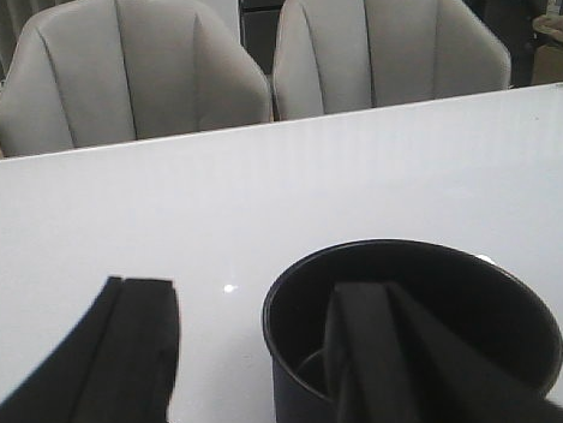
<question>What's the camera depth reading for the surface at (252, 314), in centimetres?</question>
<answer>Around 50.1cm.</answer>
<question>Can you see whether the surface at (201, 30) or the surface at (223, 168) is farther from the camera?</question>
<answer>The surface at (201, 30).</answer>
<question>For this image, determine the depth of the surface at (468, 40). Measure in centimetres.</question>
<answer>Around 117.5cm.</answer>
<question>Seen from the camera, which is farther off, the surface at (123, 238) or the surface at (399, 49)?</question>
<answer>The surface at (399, 49).</answer>
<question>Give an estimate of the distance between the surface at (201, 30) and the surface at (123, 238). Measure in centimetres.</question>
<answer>Around 60.2cm.</answer>
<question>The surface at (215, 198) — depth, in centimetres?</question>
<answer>Around 69.5cm.</answer>
